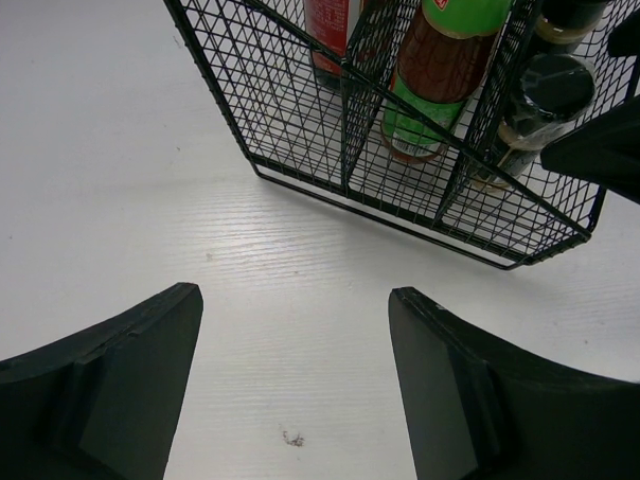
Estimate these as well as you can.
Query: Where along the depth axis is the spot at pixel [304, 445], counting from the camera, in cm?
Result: Approx. 30.7 cm
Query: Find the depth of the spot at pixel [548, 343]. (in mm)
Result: Approx. 317 mm
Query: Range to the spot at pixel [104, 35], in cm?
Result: Approx. 40.9 cm
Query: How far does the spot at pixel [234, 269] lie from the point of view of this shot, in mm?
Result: Approx. 344 mm
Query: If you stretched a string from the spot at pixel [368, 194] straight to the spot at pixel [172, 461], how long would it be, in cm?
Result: Approx. 26.1 cm
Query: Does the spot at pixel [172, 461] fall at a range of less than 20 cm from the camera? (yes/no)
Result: No
